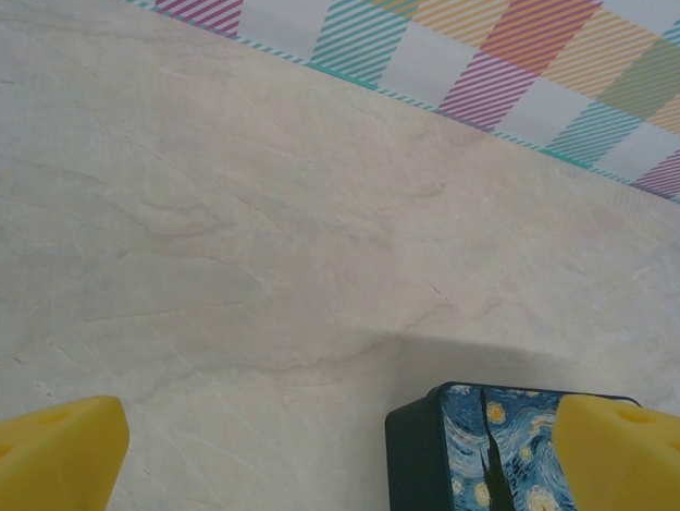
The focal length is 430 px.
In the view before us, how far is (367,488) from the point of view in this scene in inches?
11.05

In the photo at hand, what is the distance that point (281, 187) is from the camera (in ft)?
1.255

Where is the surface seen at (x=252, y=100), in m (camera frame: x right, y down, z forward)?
(-0.087, -0.154, 0.426)

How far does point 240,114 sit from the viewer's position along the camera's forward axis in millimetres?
410

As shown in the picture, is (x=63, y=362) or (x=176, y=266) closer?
(x=63, y=362)

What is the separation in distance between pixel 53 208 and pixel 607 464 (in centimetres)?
34.1

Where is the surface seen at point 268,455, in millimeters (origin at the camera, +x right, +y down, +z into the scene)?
(-46, 127, 269)

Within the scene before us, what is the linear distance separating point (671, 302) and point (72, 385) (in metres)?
0.625

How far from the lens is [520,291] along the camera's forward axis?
429mm

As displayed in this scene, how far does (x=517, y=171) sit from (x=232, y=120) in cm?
35.2

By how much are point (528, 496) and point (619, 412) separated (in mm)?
197

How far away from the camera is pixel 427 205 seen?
44.2 centimetres

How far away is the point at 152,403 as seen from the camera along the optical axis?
10.21 inches

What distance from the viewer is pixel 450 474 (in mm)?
228

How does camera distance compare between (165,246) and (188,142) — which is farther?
(188,142)

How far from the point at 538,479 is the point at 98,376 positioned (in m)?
0.268

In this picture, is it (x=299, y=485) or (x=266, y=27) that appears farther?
(x=266, y=27)

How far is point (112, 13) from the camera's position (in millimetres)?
416

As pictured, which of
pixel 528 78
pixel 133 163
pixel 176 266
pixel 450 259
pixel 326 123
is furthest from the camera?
pixel 528 78

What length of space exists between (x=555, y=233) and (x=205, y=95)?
41.3 centimetres

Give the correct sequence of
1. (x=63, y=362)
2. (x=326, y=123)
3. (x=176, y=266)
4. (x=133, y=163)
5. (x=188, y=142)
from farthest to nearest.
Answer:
(x=326, y=123), (x=188, y=142), (x=133, y=163), (x=176, y=266), (x=63, y=362)

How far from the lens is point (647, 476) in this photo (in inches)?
2.65

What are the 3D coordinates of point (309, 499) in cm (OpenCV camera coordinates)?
(-1.9, 15.3, 26.5)
